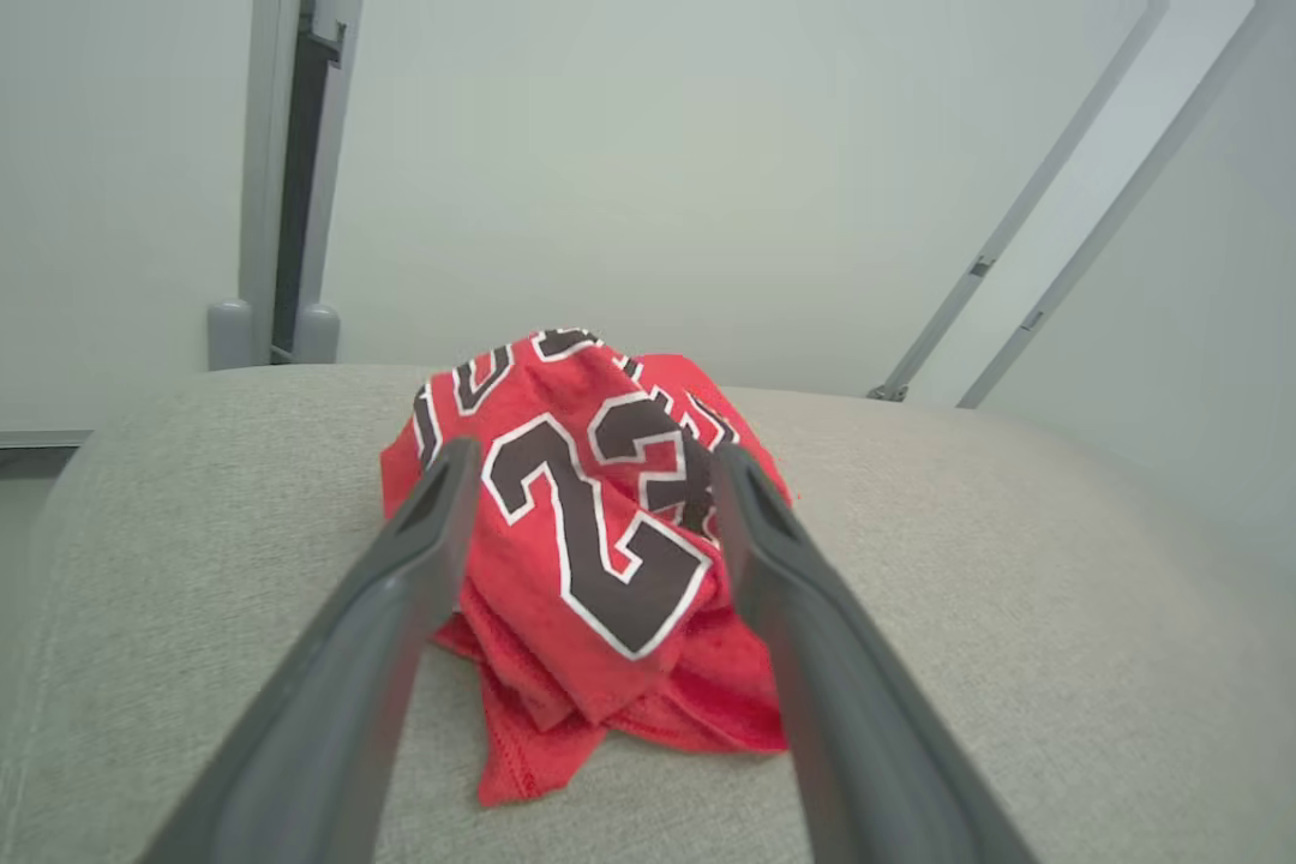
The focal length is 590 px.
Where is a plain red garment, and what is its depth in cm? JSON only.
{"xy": [598, 628], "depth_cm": 16.7}
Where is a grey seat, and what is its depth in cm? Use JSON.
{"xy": [1131, 691], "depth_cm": 30.5}
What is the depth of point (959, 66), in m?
0.763
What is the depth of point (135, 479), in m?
0.249
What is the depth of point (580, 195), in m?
0.642
